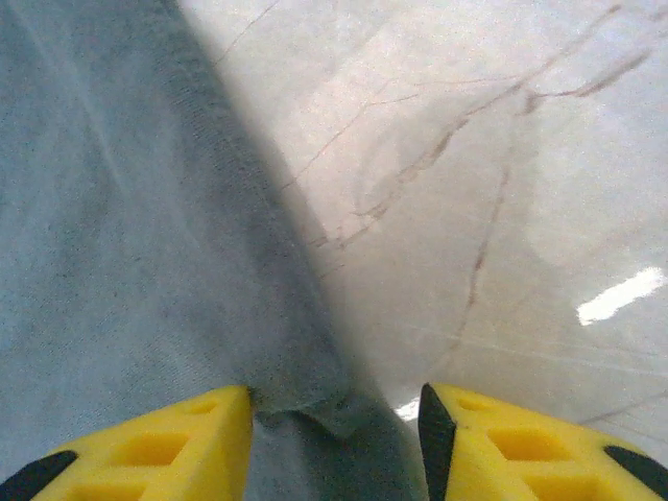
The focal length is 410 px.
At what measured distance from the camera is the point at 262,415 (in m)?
0.10

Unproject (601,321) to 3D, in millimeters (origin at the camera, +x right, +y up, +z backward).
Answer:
(55, -14, -81)

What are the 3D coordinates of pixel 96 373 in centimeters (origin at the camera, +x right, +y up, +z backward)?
(-6.8, -3.5, -11.8)

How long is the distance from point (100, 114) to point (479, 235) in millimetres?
93

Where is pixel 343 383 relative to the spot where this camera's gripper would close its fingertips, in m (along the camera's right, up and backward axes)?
(0.002, 0.004, -0.004)

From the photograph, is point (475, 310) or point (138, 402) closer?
point (475, 310)

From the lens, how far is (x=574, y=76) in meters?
0.07

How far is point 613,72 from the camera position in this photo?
7.1cm

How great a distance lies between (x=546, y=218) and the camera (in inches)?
3.14

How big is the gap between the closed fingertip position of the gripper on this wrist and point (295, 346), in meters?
0.02

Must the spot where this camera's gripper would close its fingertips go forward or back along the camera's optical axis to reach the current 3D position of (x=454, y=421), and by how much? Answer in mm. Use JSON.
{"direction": "back", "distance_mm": 21}

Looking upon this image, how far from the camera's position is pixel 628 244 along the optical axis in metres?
0.08

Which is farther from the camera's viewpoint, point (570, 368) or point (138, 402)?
point (138, 402)

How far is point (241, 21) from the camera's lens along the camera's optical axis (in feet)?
0.29

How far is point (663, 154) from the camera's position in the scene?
0.07 metres

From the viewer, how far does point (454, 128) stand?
8.1cm

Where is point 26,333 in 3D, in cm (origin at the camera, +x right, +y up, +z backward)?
(-9.4, -2.5, -12.7)

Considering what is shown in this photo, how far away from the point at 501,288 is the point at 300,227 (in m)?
0.05

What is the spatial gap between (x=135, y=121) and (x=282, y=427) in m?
0.08

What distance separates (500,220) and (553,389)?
0.126ft

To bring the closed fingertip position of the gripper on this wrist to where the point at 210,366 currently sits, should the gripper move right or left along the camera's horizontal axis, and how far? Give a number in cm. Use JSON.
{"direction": "left", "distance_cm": 3.1}

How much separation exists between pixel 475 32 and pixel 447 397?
0.07 metres

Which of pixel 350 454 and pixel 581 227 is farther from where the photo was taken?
pixel 350 454

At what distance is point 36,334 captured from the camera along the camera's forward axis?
125 mm

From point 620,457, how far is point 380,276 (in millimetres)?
52
